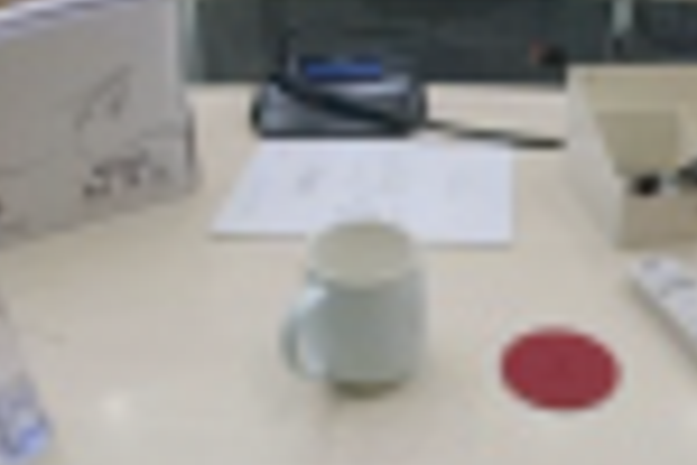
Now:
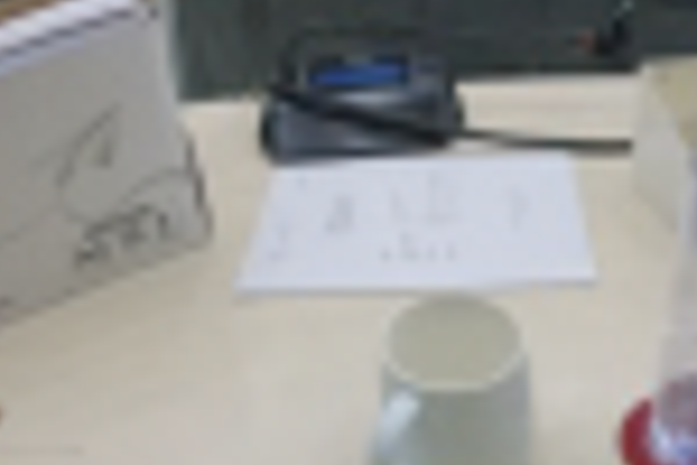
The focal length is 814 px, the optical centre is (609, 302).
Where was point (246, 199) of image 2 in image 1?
[231, 163]
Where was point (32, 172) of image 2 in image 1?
[54, 114]
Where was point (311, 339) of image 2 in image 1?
[265, 269]
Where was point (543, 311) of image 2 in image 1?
[461, 262]
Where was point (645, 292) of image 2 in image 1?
[552, 255]
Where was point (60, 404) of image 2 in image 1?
[52, 303]
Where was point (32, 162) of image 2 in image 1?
[55, 106]
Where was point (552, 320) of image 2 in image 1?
[467, 270]
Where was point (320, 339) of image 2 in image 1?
[273, 269]
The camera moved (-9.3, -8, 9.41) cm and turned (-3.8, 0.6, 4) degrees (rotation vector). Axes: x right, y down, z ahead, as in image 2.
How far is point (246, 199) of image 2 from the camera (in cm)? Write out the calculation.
Match in image 1: (231, 163)
Lens distortion: too large to triangulate
Depth by eye ≈ 71.1 cm
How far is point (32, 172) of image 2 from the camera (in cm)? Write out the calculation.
Match in image 1: (54, 114)
Lens distortion: too large to triangulate
Depth by eye ≈ 51.1 cm
